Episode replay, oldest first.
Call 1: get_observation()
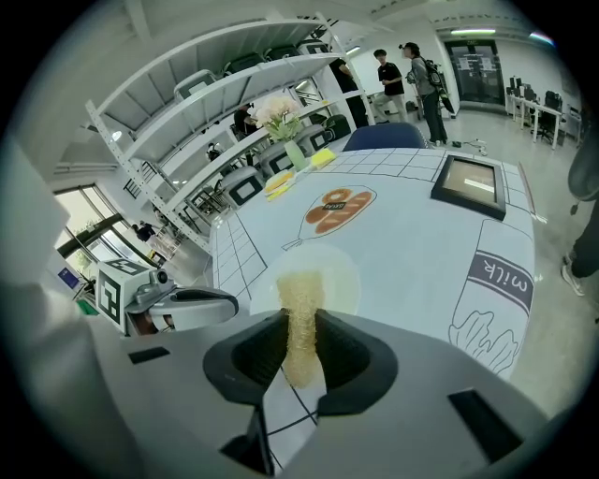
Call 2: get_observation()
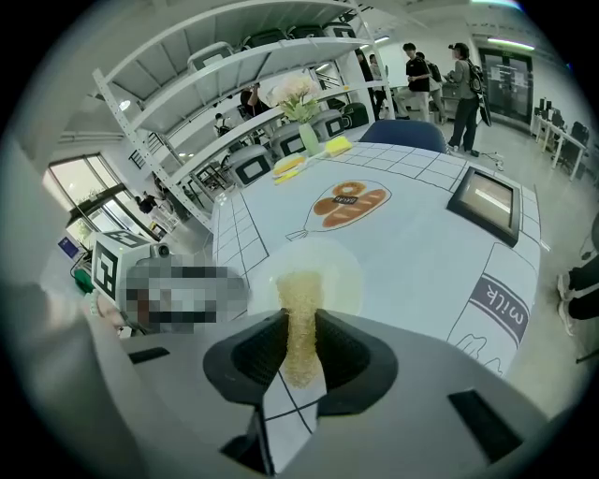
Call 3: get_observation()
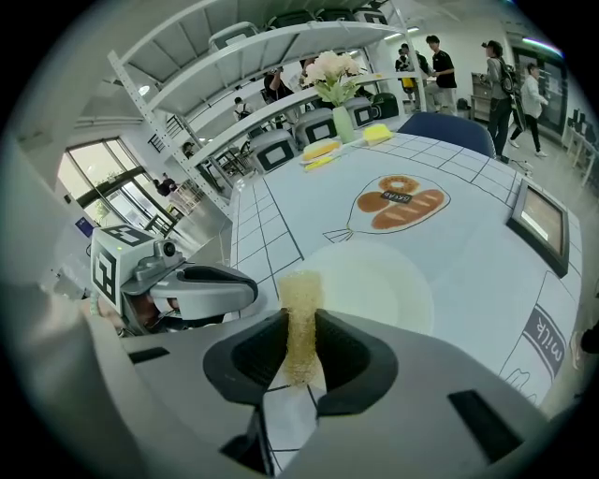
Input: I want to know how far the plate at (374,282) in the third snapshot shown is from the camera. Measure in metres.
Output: Estimated at 0.134 meters.
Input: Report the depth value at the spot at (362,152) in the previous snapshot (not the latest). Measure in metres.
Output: That's 0.371 meters.
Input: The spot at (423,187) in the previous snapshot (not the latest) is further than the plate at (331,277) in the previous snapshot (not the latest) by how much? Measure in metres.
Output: Depth difference is 0.027 meters.
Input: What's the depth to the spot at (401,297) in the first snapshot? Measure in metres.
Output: It's about 0.118 meters away.
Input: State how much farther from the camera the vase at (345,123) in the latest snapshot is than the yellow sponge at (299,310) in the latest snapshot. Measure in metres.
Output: Roughly 0.274 meters farther from the camera.
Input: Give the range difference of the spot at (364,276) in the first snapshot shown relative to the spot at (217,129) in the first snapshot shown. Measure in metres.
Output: -3.383 meters, approximately.
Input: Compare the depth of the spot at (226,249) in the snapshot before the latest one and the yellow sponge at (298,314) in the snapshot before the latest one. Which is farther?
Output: The spot at (226,249) in the snapshot before the latest one, it's more distant.
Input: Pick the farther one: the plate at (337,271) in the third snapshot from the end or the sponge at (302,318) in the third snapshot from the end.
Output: The plate is the more distant one.
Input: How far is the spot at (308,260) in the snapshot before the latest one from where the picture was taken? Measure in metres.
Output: 0.196 meters, roughly.
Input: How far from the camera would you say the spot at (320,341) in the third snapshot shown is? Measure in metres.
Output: 0.093 meters.
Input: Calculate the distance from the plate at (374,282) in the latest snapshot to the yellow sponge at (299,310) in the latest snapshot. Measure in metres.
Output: Looks like 0.084 meters.
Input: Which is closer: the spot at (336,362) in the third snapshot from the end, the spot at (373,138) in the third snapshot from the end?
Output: Closer: the spot at (336,362) in the third snapshot from the end
